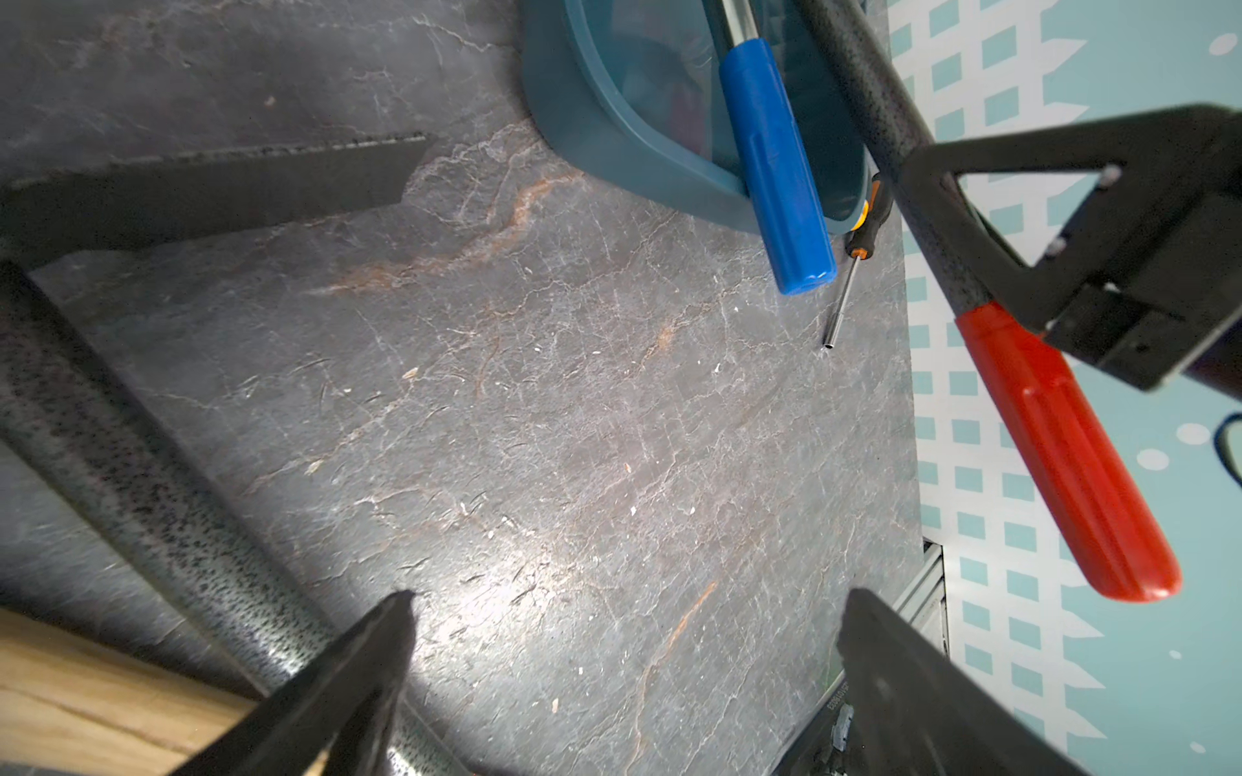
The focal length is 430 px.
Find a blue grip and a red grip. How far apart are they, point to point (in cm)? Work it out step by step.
Blue grip: at (783, 195), depth ≈ 19.6 cm
Red grip: at (1114, 537), depth ≈ 15.3 cm
Difference in the image plane ≈ 16.5 cm
Depth difference = 19.6 − 15.3 = 4.3 cm
Distance = √(difference in the image plane² + depth difference²) = √(16.5² + 4.3²) = 17.1 cm
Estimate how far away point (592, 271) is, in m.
0.247
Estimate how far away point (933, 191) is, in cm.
17.6
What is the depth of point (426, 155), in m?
0.192
